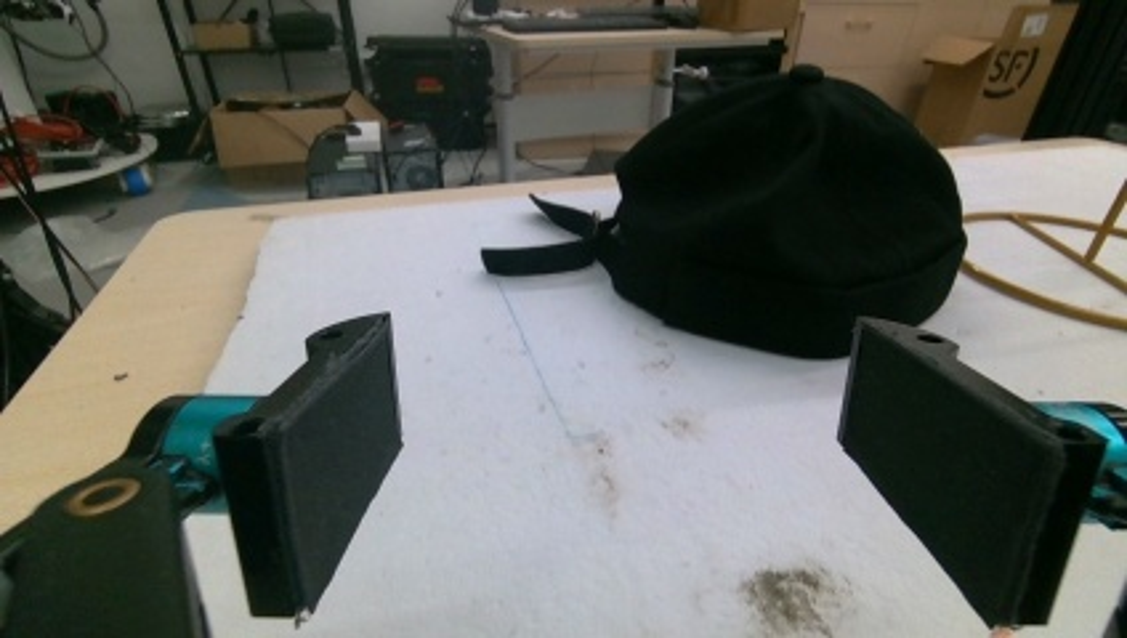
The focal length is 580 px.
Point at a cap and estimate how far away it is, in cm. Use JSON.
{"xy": [798, 200], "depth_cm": 25.1}
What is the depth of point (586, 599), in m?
0.162
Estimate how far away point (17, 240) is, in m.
1.832
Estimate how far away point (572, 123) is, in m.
1.931
